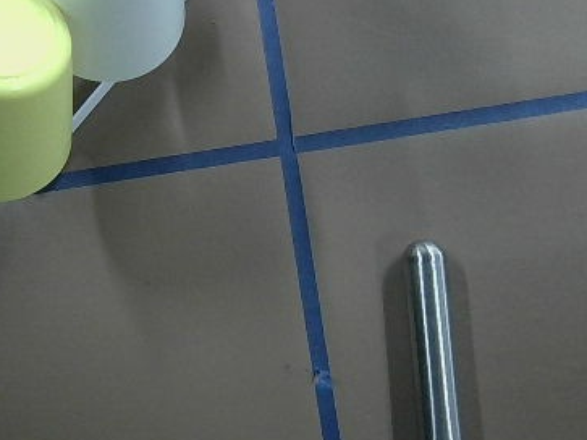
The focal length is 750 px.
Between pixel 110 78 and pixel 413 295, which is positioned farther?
pixel 413 295

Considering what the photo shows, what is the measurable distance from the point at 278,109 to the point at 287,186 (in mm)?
45

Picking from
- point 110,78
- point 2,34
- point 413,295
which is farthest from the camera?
point 413,295

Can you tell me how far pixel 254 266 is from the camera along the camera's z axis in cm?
43.0

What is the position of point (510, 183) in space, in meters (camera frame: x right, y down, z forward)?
(0.123, -0.021, 0.434)

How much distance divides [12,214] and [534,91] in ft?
1.011

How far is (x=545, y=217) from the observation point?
1.423 ft

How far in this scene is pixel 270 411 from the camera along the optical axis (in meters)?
0.427

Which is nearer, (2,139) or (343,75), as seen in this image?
(2,139)

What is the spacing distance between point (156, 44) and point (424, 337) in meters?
0.211

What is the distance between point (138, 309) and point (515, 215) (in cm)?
22.1

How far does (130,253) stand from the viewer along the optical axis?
1.408 ft

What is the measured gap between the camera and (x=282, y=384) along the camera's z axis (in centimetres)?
42.8

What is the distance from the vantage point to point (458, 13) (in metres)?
0.437

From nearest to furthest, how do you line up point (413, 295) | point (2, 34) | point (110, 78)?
1. point (2, 34)
2. point (110, 78)
3. point (413, 295)

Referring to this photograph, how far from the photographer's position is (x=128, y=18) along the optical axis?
1.003 ft

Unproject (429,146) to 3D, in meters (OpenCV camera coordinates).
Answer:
(0.077, -0.042, 0.434)

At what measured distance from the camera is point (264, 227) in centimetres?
43.1

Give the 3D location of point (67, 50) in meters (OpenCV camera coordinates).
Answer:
(-0.089, -0.067, 0.294)

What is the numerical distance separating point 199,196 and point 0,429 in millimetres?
176

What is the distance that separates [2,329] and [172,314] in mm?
99

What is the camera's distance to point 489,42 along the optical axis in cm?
43.7
